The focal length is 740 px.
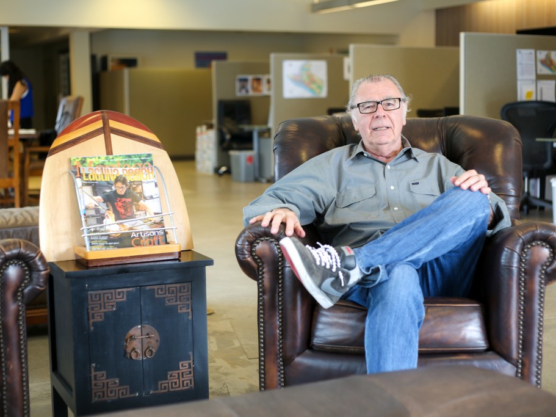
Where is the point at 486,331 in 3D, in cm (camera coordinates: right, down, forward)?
(58, 35, 207)

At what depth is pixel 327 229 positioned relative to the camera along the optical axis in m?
2.53

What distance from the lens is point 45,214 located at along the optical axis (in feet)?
6.68

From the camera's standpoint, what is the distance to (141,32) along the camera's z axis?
13967 mm

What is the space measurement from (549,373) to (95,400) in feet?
5.42

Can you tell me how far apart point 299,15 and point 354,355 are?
32.4 ft

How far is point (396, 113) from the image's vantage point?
2.54m

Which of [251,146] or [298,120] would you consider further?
[251,146]

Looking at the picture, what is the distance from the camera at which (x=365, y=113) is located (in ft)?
8.43

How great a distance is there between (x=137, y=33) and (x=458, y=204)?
497 inches

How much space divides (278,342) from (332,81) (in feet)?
25.6

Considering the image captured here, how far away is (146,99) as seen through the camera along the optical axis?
45.4ft

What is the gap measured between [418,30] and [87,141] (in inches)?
423

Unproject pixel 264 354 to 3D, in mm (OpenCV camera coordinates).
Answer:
(-39, 420, 2125)

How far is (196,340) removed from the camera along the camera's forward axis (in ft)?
6.65

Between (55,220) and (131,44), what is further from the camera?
(131,44)

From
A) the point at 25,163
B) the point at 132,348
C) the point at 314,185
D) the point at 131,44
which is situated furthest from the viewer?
the point at 131,44

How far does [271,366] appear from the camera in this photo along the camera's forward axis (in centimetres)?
212

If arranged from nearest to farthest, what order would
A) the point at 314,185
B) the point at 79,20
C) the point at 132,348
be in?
the point at 132,348, the point at 314,185, the point at 79,20

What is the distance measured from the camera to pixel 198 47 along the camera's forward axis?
1433cm

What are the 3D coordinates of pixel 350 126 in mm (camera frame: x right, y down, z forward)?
(282, -319, 2863)

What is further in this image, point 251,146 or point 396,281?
point 251,146

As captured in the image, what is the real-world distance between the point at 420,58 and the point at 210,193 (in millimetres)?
2976
